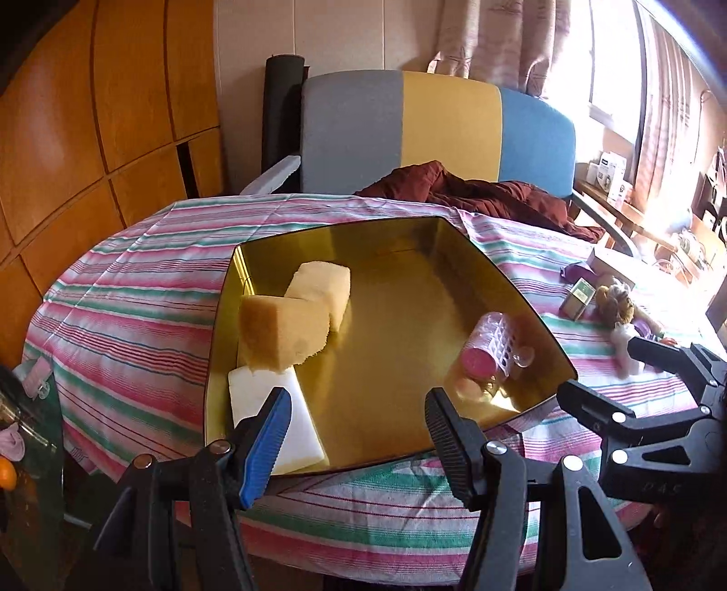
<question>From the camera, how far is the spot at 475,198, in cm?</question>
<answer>Somewhere near 59.6 cm.</answer>
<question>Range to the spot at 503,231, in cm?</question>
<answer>It's about 44.3 cm away.</answer>
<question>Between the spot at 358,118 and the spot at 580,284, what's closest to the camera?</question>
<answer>The spot at 580,284.</answer>
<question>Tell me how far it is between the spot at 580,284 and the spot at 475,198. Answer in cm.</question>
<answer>39.1 cm or so.</answer>
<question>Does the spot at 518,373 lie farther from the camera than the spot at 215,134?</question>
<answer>no</answer>
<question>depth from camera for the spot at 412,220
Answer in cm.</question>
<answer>It's 34.7 cm away.</answer>
